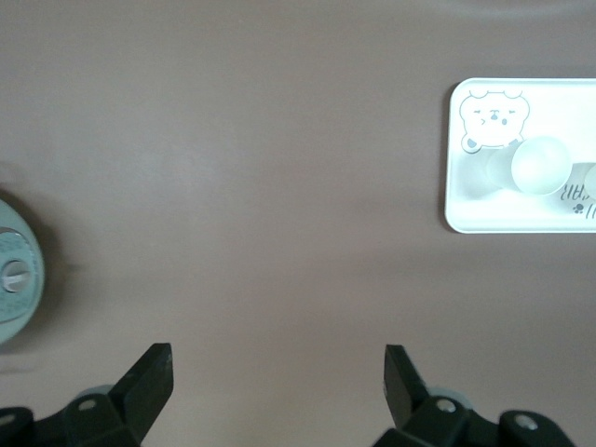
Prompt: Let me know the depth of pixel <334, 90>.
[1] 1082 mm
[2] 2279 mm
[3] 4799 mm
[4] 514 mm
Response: 4

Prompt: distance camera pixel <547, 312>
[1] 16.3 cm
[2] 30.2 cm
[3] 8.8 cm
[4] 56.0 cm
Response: 4

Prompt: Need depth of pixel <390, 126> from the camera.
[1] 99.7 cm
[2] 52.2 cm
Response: 2

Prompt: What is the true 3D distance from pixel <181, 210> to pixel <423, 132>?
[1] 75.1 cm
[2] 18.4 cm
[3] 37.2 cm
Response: 3

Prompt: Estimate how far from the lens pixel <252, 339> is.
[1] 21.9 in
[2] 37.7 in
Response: 1

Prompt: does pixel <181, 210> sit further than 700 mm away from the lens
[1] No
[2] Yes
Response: 1

